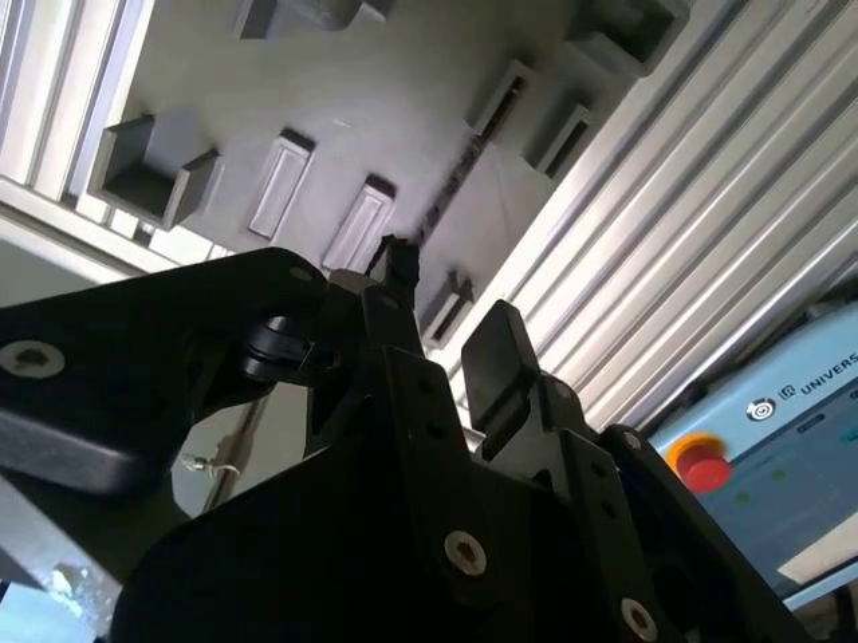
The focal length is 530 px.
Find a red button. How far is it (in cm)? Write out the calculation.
Position in the image: (704, 469)
Endpoints: (688, 449), (719, 488)
Apparent size = √((719 − 688)² + (488 − 449)²) = 50 px
Actual size ≈ 3.0 cm
Depth = focal length × actual size ÷ apparent size = 530 × 3.0 ÷ 50 = 31.8 cm
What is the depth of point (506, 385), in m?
0.12
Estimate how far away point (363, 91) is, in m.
0.25
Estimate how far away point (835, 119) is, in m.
0.27
